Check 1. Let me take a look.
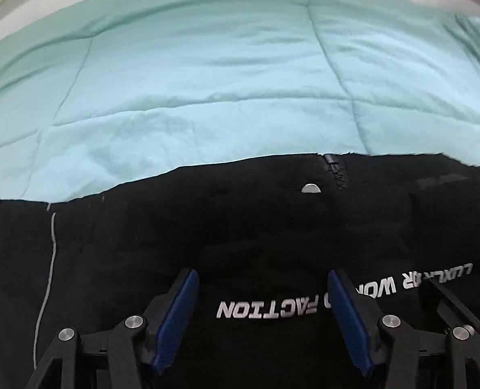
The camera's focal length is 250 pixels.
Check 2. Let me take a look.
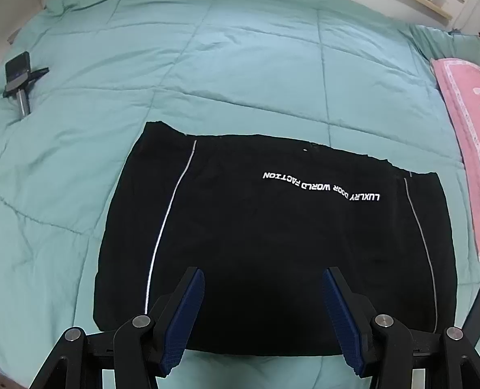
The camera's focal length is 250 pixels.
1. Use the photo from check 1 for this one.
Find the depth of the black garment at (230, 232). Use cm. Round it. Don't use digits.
Twelve centimetres
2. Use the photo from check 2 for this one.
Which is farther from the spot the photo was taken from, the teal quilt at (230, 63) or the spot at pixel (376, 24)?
The spot at pixel (376, 24)
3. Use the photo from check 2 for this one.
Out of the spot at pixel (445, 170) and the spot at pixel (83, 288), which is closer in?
The spot at pixel (83, 288)
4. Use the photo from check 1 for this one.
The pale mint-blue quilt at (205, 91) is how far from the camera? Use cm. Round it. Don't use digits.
Twenty-four centimetres
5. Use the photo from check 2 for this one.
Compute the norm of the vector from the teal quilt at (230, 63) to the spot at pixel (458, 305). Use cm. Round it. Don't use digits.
Seventy-two centimetres
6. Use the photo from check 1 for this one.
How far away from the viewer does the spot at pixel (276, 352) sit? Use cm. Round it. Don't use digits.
Ten centimetres
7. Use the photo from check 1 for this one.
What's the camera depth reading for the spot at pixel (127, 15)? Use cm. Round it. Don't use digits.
Thirty centimetres
